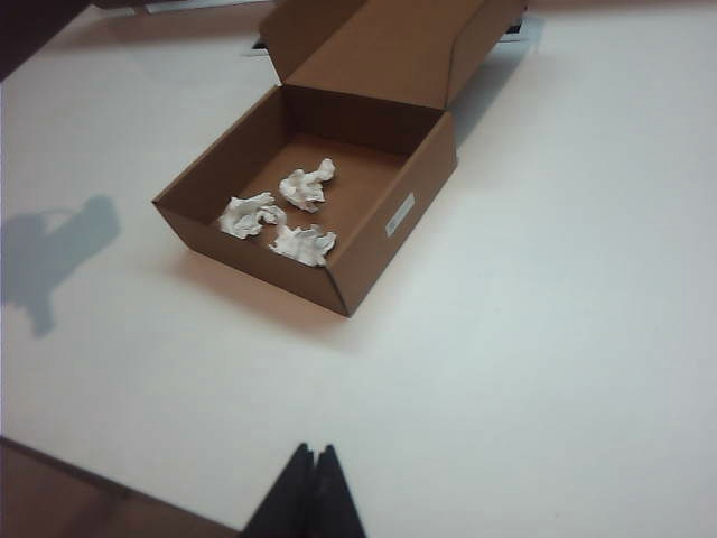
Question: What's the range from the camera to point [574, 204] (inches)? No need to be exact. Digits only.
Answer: 16

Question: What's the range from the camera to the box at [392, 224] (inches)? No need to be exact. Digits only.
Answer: 16

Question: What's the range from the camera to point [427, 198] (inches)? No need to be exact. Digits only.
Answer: 17

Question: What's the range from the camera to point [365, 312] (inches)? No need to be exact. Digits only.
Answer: 16

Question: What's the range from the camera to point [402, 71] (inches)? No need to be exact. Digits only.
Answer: 19

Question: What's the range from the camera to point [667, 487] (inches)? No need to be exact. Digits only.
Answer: 11

